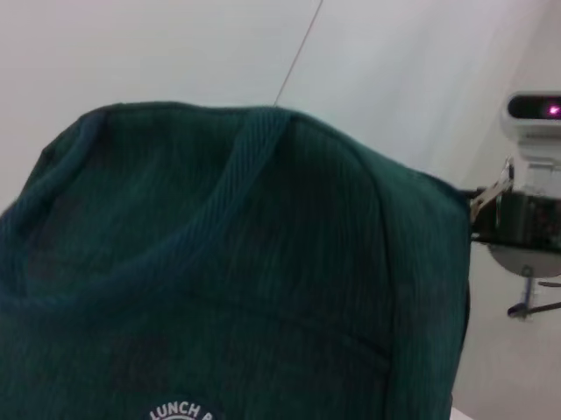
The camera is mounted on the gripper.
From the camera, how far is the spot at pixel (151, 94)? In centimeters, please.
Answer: 53 centimeters
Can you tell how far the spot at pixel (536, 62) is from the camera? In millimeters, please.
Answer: 1562 millimeters
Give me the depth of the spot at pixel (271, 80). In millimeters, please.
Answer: 669 millimeters
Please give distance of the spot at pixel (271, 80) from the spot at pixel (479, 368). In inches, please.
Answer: 46 inches
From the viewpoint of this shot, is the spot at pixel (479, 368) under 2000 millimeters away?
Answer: Yes
